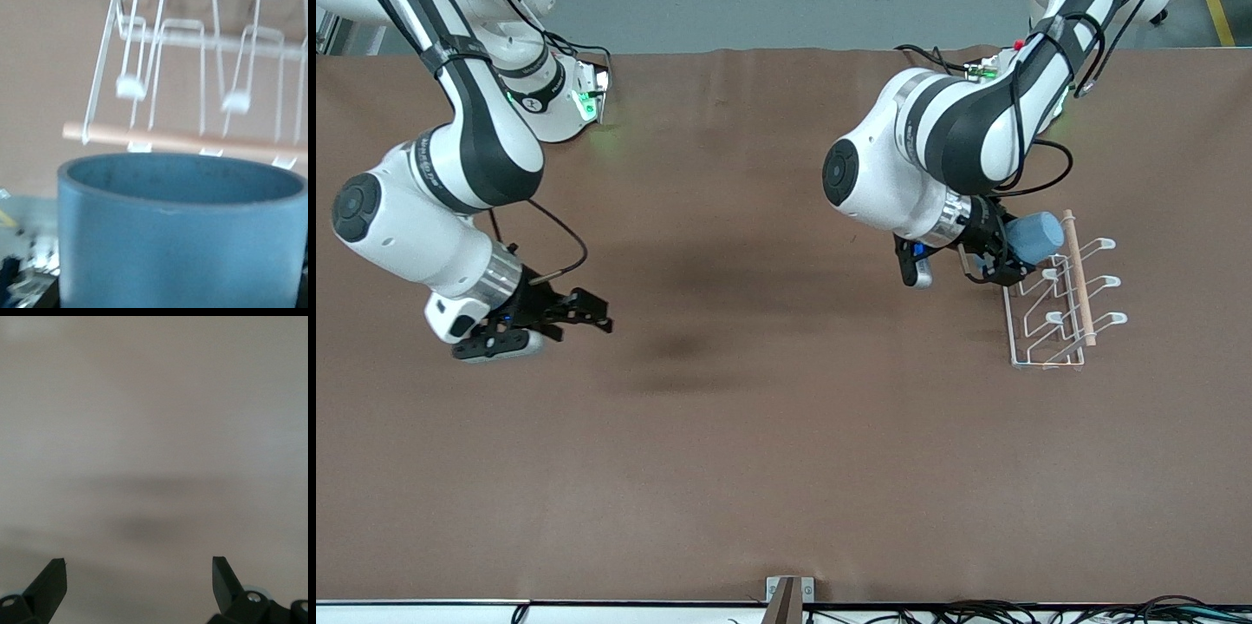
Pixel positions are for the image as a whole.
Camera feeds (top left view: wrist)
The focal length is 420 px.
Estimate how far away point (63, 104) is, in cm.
63.1
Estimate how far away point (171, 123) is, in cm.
66.2
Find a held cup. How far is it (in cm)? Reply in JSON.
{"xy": [181, 270], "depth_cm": 9.4}
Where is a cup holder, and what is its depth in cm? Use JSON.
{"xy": [227, 43], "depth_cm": 48.6}
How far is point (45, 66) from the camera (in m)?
0.55
